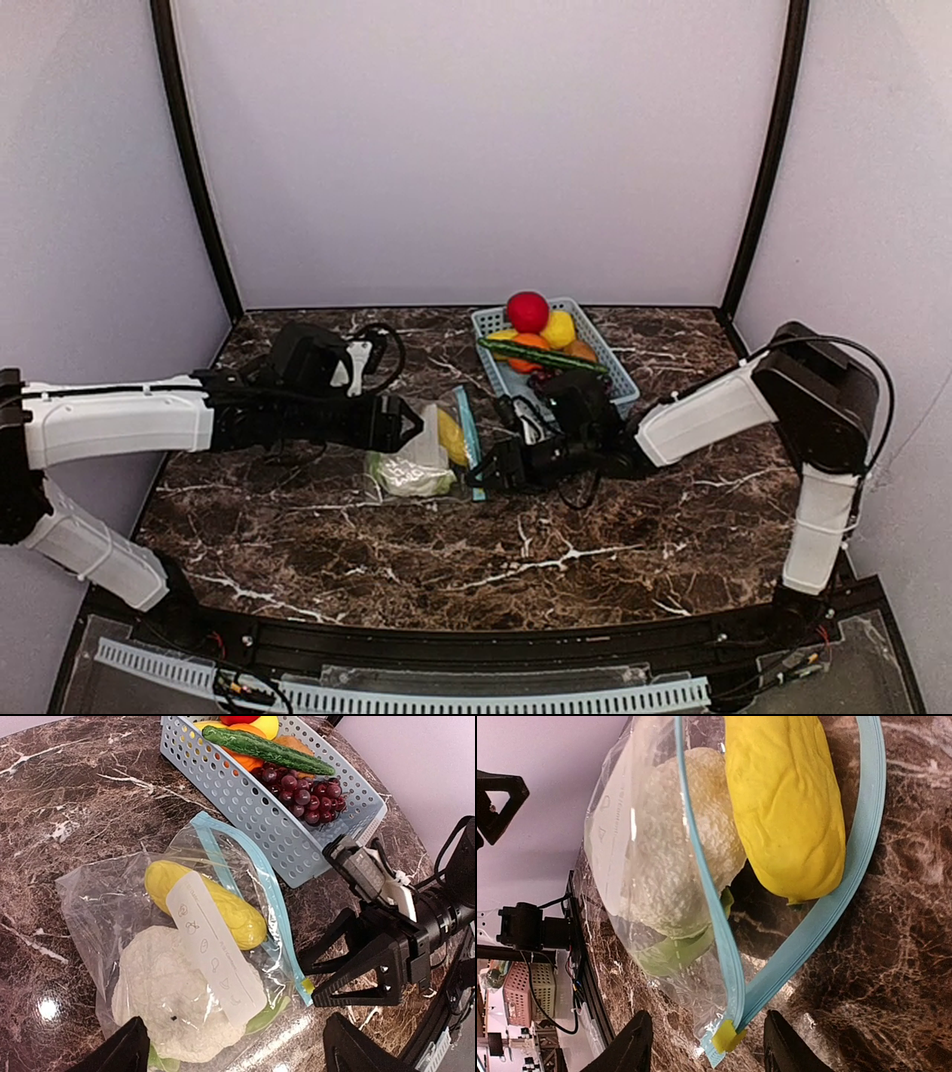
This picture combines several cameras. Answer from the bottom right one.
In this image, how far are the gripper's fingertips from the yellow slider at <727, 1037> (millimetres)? ~10 millimetres
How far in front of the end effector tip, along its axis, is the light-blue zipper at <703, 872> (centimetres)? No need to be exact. ~3 centimetres
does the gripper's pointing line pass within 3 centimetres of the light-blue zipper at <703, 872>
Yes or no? no
